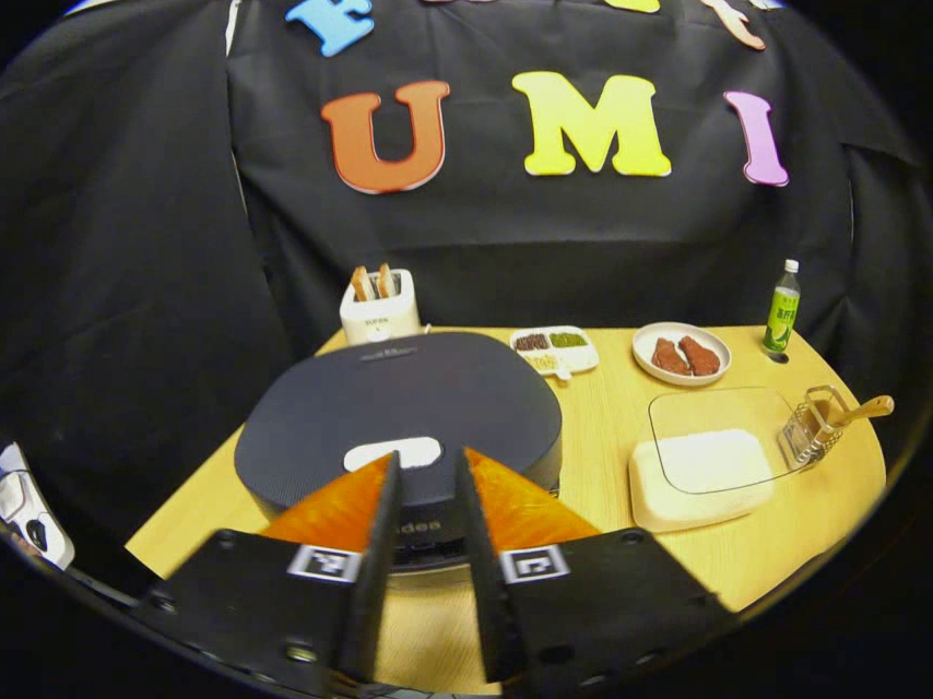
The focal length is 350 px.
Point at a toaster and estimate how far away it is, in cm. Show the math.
Location: (379, 310)
Edges: (340, 315), (415, 299)
Size in pixels = √((415 − 340)² + (315 − 299)²) = 77 px
Actual size ≈ 12.8 cm
Depth = focal length × actual size / size in pixels = 350 × 12.8 / 77 = 58.2 cm
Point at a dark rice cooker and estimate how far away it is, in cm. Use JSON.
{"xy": [401, 384], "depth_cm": 24.8}
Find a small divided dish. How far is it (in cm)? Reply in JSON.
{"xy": [554, 347], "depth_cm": 66.0}
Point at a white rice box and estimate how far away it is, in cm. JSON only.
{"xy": [700, 472], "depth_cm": 31.1}
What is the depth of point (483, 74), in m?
0.636
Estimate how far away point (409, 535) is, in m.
0.139
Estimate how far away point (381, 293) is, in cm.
63.0
